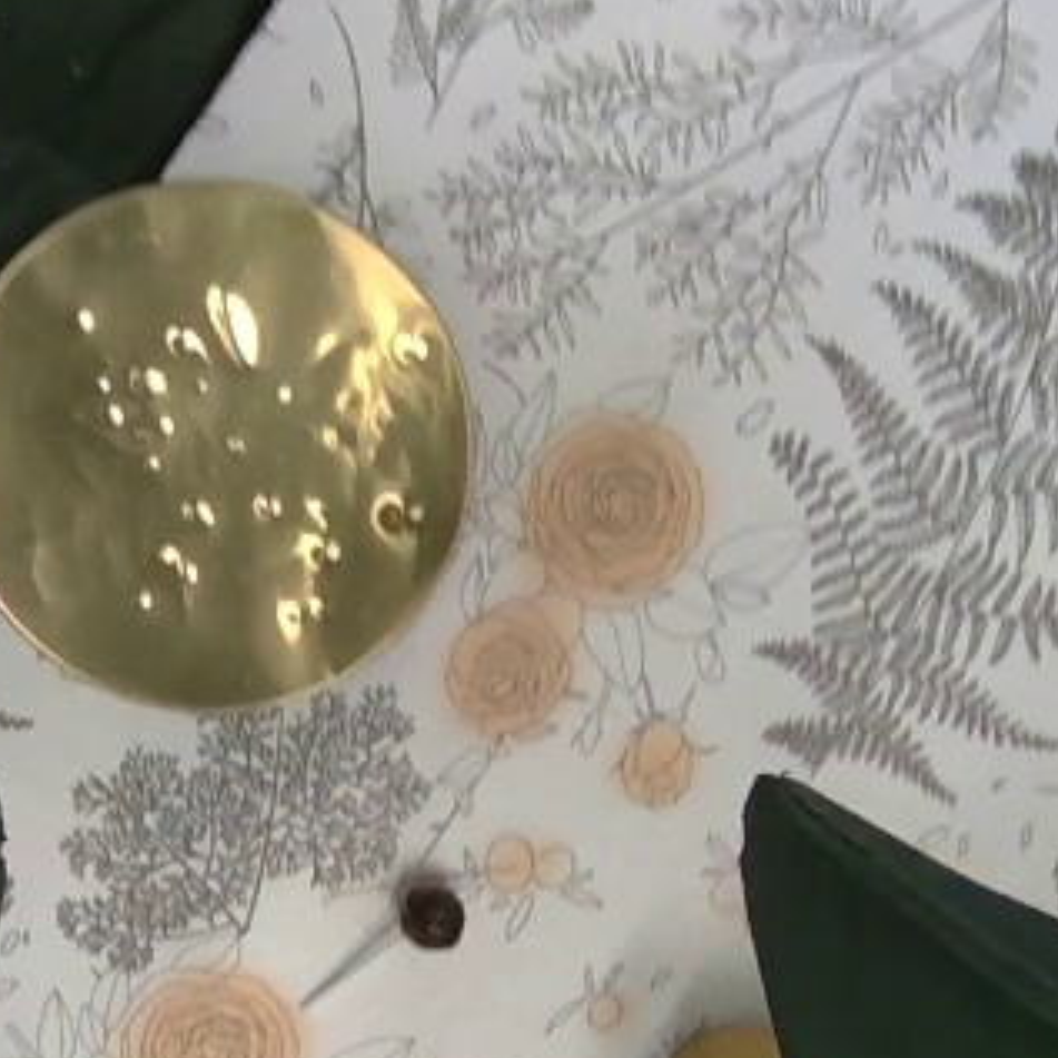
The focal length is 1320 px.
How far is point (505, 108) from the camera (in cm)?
26.4
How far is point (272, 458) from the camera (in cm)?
19.9
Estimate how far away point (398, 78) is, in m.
0.26
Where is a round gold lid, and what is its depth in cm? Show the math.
Position in the image: (208, 412)
Endpoints: (208, 185), (208, 709)
Size in pixels = 709 - 185 = 524 px
Physical size ≈ 7.9 cm
Depth = focal length × physical size / size in pixels = 1320 × 7.9 / 524 = 19.9 cm
